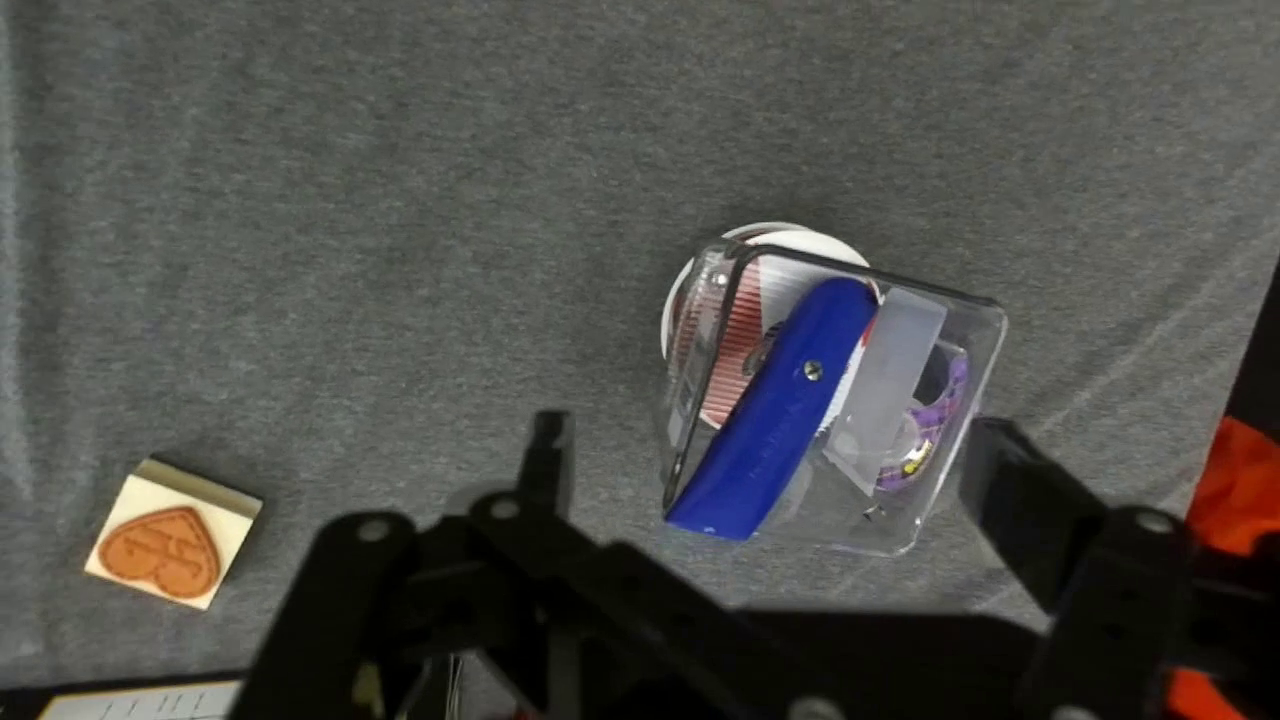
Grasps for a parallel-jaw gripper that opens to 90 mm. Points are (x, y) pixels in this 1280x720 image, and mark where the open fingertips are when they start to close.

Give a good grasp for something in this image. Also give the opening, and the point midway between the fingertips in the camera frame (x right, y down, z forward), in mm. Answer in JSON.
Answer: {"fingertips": [[92, 497], [263, 559]], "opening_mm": 73, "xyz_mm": [-202, 73, 324]}

